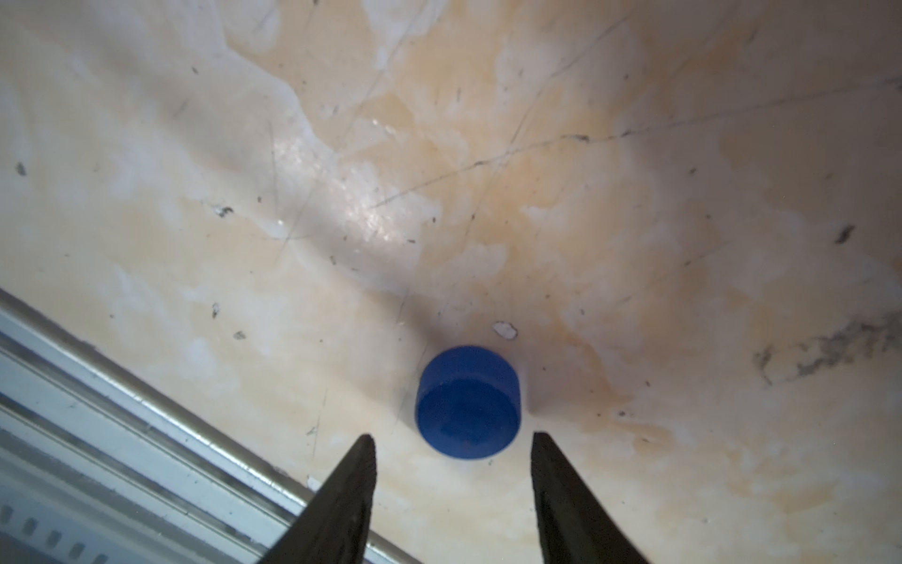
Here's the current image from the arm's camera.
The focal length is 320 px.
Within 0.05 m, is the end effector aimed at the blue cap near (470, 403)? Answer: yep
